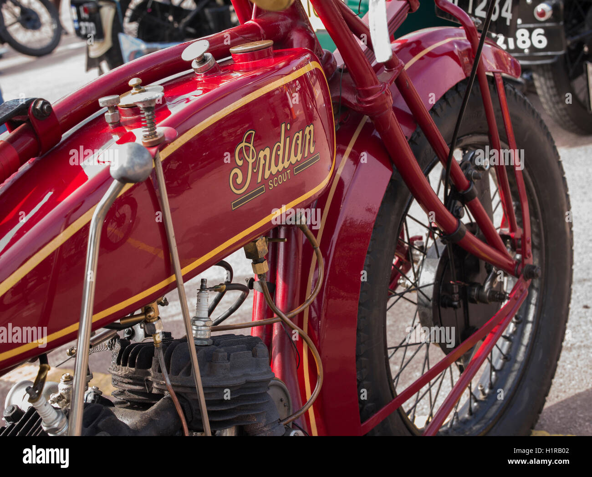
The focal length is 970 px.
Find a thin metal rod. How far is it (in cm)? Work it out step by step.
Position in the image: (180, 289)
Edges: (156, 154), (208, 433)
Apparent span = √((208 − 156)² + (433 − 154)²) = 284 px
Real span ≈ 33.6 cm
Depth = focal length × real span / apparent span = 970 × 33.6 / 284 = 114.8 cm
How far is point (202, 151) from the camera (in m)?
1.17
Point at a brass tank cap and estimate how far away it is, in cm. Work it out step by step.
Position in the image: (252, 47)
Edges: (230, 51), (273, 42)
Apparent span = √((273 − 230)² + (51 − 42)²) = 44 px
Real span ≈ 5.9 cm
Depth = focal length × real span / apparent span = 970 × 5.9 / 44 = 130.1 cm
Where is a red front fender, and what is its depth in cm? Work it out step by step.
Position in the image: (360, 214)
Edges: (310, 429), (434, 30)
Apparent span = √((434 − 310)² + (429 − 30)²) = 418 px
Real span ≈ 62.5 cm
Depth = focal length × real span / apparent span = 970 × 62.5 / 418 = 145.0 cm
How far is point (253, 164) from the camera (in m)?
1.23
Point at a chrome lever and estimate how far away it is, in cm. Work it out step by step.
Position in the image: (122, 175)
Edges: (68, 433), (130, 143)
Apparent span = √((130 − 68)² + (433 − 143)²) = 297 px
Real span ≈ 32.8 cm
Depth = focal length × real span / apparent span = 970 × 32.8 / 297 = 107.1 cm
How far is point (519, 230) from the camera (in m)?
1.81
